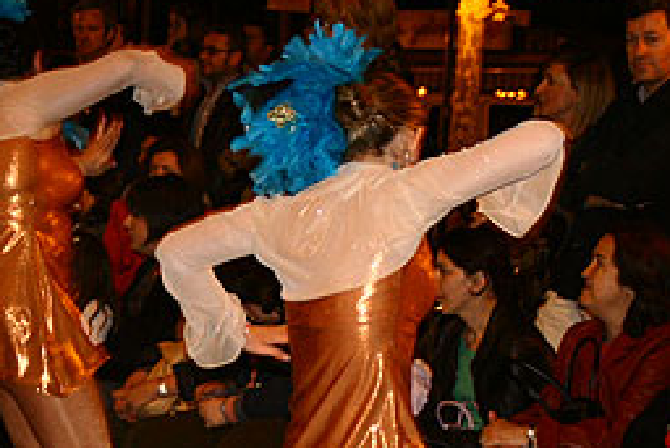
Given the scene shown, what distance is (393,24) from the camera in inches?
261

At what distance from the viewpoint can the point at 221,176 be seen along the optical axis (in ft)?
36.0

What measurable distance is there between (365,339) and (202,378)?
374cm

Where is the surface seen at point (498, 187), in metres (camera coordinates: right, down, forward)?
(0.38, -0.08, 4.75)

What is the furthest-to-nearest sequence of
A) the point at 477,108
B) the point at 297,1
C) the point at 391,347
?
the point at 477,108 → the point at 297,1 → the point at 391,347

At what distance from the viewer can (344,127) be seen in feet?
15.7

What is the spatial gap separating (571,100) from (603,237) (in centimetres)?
133

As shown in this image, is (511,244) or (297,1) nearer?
(511,244)

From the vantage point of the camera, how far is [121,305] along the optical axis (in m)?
9.37

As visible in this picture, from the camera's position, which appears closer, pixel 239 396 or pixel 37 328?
pixel 37 328

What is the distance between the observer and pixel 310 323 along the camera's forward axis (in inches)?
186

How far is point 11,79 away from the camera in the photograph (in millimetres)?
6471

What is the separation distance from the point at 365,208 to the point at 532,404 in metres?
2.90

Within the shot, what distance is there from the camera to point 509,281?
25.2 feet

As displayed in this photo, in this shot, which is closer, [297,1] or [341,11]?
[341,11]

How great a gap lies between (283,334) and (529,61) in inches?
550

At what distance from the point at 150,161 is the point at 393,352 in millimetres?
5326

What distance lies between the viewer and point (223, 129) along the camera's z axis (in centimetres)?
1148

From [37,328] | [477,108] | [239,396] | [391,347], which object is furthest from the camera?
[477,108]

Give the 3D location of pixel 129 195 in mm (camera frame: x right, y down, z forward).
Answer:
(-939, -132, 9330)

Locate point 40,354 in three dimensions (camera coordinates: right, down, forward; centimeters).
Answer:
(-91, 40, 627)

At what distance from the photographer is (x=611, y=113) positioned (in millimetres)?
7960

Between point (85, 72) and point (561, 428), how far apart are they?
2056 millimetres
